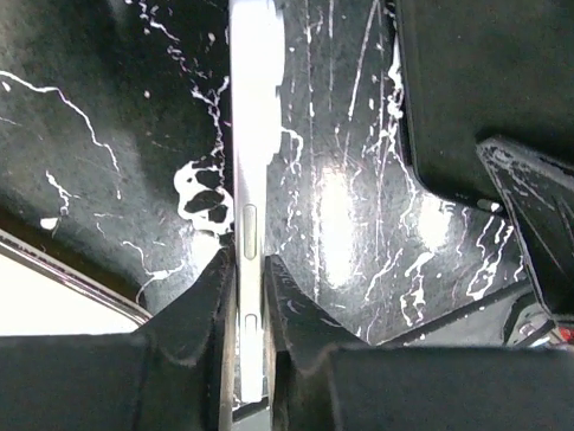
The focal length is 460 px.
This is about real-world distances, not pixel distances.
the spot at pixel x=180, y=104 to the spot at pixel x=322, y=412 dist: 13.8 centimeters
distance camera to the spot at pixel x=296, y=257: 24.6 centimeters
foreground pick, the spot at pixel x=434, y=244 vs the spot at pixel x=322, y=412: The spot at pixel x=322, y=412
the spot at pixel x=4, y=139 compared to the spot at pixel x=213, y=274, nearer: The spot at pixel x=213, y=274
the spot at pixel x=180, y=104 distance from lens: 16.6 centimeters
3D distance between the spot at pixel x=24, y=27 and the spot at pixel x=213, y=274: 9.3 centimeters
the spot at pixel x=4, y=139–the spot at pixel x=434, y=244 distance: 24.3 centimeters
